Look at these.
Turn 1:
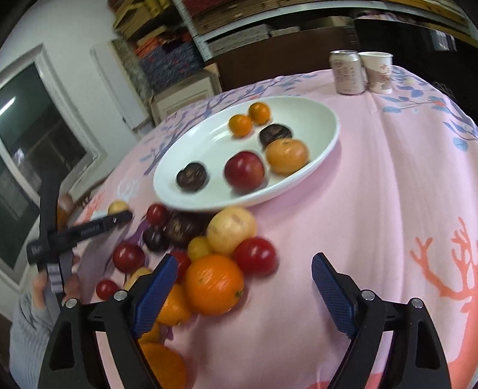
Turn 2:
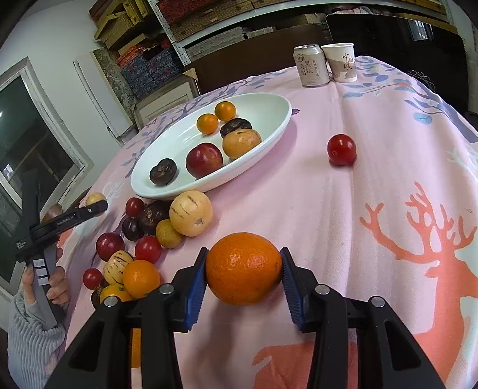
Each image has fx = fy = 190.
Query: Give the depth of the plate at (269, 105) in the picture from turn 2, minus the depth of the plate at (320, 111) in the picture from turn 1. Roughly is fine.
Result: 0.05 meters
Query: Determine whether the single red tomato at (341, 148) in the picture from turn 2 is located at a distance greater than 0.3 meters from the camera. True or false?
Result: false
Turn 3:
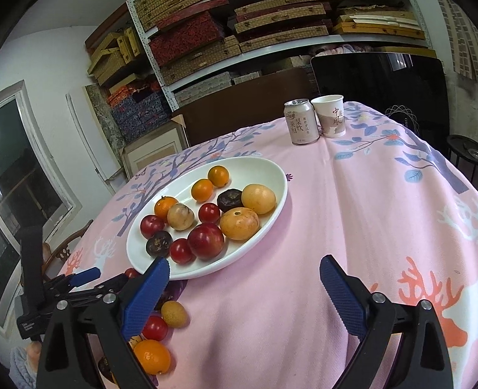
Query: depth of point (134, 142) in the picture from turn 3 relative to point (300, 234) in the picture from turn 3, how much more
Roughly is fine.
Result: 1.15 meters
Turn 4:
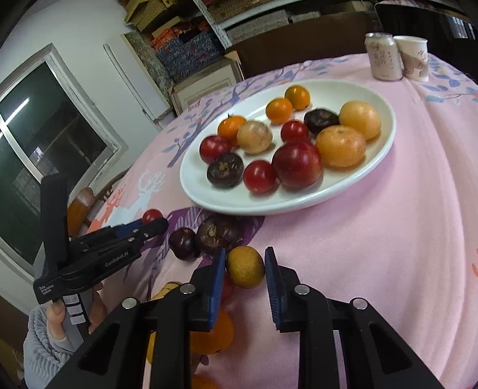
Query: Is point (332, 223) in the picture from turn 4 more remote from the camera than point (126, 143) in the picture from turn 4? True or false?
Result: false
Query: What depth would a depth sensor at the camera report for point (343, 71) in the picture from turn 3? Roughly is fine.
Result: 0.76 meters
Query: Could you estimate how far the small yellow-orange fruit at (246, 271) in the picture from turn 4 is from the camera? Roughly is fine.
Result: 0.12 meters
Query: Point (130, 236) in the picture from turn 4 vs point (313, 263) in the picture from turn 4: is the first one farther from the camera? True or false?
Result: true
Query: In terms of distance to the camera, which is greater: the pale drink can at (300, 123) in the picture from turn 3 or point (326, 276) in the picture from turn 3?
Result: the pale drink can at (300, 123) in the picture from turn 3
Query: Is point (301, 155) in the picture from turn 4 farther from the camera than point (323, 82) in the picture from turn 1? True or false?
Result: false
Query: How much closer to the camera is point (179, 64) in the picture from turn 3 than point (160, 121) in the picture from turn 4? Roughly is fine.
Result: 0.40 meters
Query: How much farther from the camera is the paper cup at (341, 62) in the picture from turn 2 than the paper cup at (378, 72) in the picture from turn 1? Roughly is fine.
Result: 0.04 meters
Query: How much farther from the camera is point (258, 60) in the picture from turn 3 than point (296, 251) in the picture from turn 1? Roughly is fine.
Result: 0.91 meters
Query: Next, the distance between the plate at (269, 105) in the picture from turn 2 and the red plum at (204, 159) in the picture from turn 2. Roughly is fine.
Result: 0.16 meters
